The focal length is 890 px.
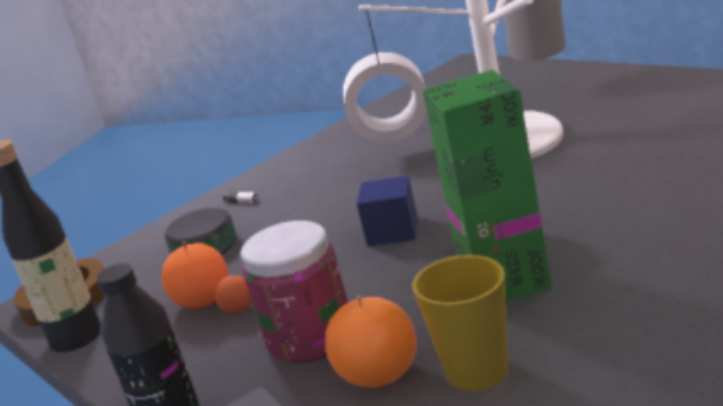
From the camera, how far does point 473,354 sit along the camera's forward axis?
710 millimetres

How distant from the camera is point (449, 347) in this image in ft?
2.335

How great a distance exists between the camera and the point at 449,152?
773 millimetres

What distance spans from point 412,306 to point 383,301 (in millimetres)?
114

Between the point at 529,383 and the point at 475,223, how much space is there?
0.488 feet

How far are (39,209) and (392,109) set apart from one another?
25.25 inches

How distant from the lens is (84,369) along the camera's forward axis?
886 mm

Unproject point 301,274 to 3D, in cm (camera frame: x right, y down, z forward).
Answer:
(-5.3, 6.3, 77.7)

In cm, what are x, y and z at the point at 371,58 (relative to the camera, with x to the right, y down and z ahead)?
(1.2, -18.5, 113.9)

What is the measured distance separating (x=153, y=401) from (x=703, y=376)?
433 mm

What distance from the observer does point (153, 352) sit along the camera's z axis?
720 millimetres

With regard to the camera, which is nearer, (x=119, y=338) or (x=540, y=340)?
(x=119, y=338)

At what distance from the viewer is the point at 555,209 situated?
97.6cm

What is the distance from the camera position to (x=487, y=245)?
0.809m

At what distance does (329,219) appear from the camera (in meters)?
1.074

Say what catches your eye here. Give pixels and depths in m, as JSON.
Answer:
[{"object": "bottle", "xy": [145, 357], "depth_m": 0.717}, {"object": "jar", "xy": [293, 287], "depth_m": 0.776}]
